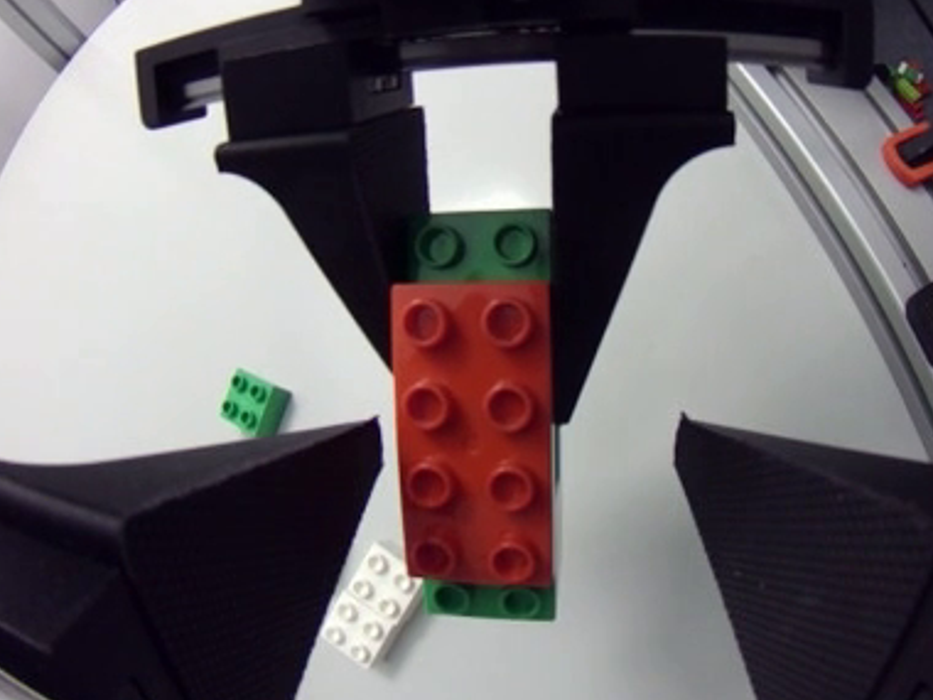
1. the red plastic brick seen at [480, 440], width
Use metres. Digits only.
0.030
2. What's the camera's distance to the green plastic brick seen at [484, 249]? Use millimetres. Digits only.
114
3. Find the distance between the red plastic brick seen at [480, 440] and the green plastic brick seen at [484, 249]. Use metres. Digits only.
0.039
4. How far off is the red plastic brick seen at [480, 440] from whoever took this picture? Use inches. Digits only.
4.1
